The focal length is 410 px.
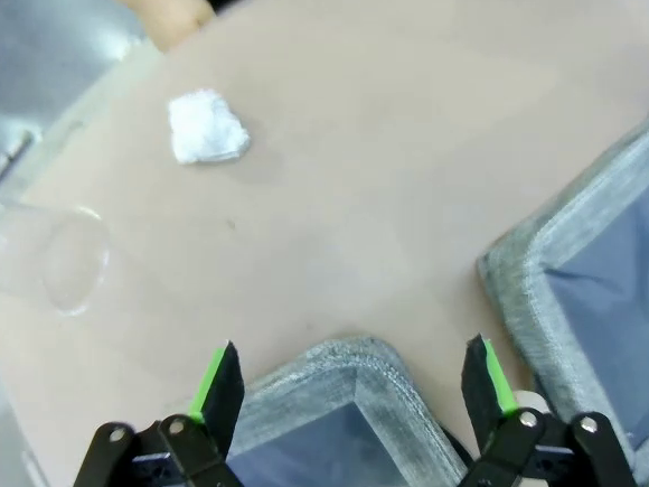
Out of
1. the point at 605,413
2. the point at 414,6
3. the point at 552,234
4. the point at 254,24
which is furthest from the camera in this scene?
the point at 254,24

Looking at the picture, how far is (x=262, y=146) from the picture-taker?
0.288 metres

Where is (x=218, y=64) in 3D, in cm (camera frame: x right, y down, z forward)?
(-8.8, -14.8, 30.5)

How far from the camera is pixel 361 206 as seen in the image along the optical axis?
269 millimetres

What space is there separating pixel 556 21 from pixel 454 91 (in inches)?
4.78

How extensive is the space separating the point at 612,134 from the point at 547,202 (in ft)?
0.273

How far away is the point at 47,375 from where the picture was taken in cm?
30.3

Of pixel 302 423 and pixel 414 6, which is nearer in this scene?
pixel 302 423

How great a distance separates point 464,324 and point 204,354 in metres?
0.182

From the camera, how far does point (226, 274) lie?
0.922 feet

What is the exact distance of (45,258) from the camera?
0.318m

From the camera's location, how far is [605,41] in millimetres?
249

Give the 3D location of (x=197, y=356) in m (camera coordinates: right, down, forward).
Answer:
(-0.093, 0.082, 0.278)

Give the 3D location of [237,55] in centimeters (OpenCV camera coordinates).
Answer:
(-7.1, -15.4, 30.3)

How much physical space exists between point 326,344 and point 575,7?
343 mm

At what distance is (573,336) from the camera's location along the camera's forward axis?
22.5 cm

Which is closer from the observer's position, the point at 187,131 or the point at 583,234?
the point at 583,234

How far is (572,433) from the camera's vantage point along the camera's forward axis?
81 millimetres

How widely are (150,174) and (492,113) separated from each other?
26.6 cm

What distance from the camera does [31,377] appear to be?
30.7 cm

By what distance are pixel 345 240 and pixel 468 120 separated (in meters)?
0.121

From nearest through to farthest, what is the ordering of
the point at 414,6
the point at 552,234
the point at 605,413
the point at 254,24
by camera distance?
the point at 552,234 < the point at 605,413 < the point at 414,6 < the point at 254,24

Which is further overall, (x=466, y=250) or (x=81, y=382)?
(x=81, y=382)
